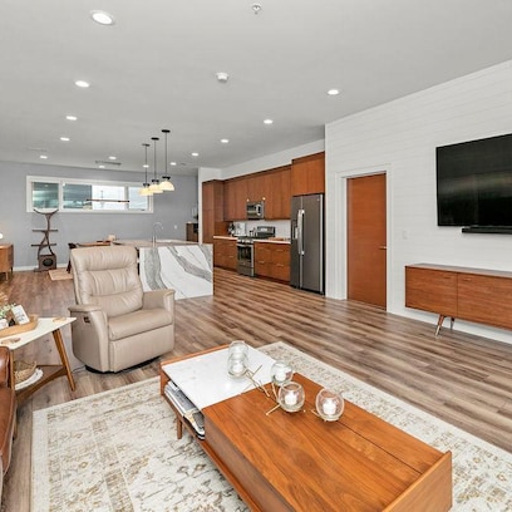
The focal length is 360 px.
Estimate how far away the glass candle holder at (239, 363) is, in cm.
208.2
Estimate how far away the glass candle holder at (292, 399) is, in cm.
165.8
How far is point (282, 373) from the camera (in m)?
1.889
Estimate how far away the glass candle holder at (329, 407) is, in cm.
157.9
